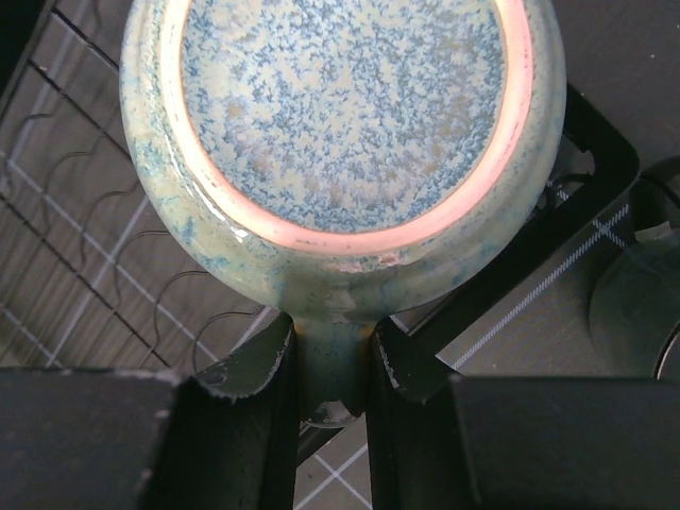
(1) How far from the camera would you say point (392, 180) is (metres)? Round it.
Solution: 0.08m
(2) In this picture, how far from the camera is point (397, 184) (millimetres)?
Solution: 78mm
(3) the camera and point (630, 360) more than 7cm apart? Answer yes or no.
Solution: Yes
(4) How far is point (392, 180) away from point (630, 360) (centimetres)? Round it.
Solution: 13cm
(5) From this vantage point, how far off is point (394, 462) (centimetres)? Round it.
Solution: 7cm
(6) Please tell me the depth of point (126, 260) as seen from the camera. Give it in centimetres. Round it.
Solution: 29cm
